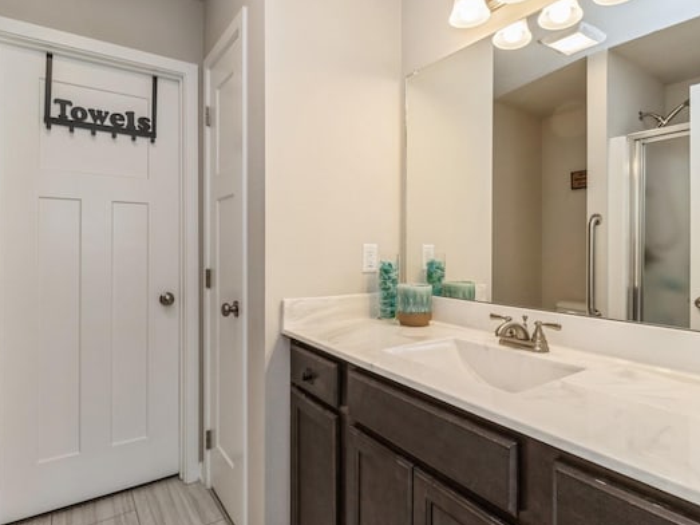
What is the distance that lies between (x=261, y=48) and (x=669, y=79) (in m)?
1.27

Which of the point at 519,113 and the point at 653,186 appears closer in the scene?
the point at 653,186

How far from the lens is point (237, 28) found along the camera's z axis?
1685mm

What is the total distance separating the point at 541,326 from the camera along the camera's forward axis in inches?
46.6

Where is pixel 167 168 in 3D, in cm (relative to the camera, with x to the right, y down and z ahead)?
(-93, -48, 216)

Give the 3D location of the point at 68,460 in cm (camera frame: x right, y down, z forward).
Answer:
(-129, 91, 198)

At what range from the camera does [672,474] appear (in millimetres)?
508

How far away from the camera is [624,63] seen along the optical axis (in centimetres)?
109

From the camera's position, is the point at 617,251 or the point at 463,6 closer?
the point at 617,251

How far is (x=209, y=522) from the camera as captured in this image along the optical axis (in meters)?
1.86

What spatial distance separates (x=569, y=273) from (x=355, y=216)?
84 cm

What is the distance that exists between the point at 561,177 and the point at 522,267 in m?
0.31

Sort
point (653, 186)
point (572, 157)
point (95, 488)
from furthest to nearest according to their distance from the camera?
1. point (95, 488)
2. point (572, 157)
3. point (653, 186)

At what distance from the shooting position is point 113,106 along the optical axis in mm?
2036

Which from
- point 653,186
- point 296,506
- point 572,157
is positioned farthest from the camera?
point 296,506

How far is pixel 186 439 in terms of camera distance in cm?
218

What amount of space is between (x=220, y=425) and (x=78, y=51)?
1.83 meters

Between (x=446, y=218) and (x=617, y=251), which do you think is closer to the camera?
(x=617, y=251)

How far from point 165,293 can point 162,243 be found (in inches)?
10.3

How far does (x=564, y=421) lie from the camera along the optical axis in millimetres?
676

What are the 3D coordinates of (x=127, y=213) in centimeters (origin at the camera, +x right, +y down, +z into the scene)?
(-108, -24, 207)

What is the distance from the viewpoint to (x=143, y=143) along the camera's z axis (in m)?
2.11

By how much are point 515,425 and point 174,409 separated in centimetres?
198
